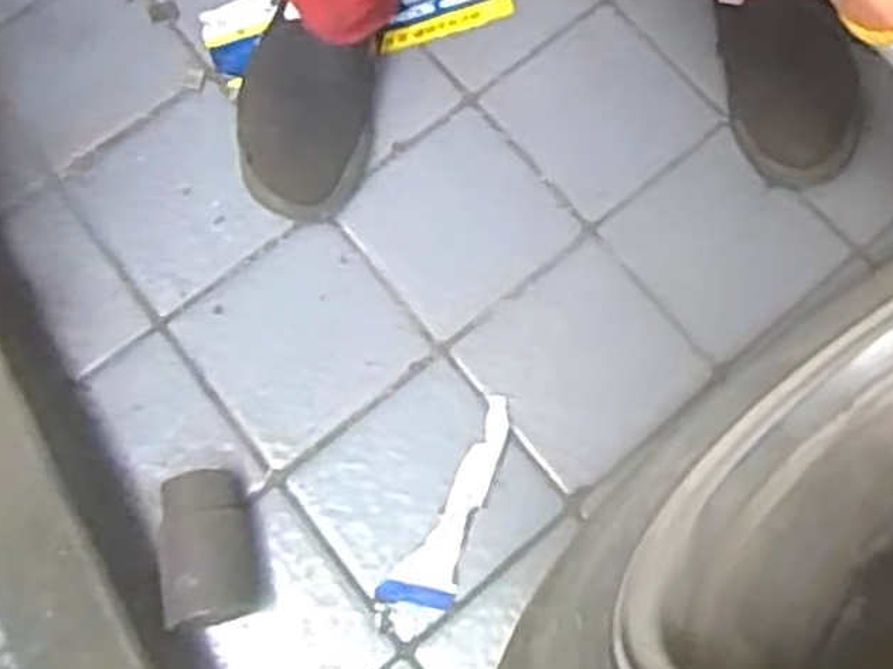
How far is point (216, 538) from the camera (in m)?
0.71
